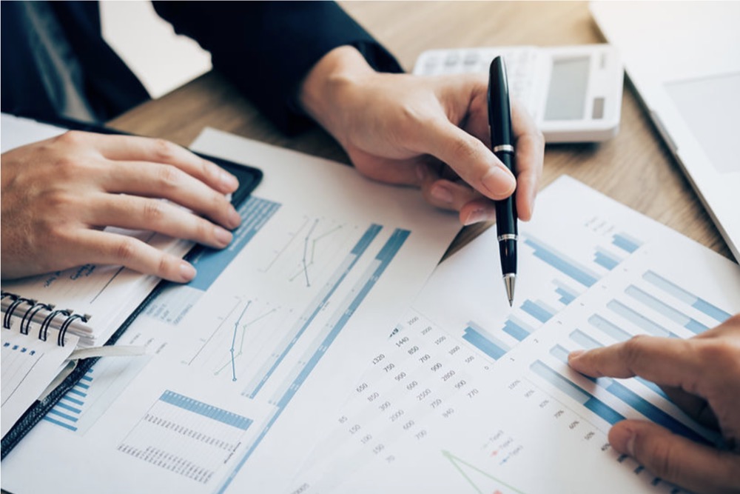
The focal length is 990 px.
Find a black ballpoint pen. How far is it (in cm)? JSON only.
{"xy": [506, 156], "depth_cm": 55.6}
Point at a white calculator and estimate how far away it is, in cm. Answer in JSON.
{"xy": [550, 84], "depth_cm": 63.5}
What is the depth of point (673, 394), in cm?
48.6
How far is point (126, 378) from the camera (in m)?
0.528
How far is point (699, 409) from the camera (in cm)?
48.0
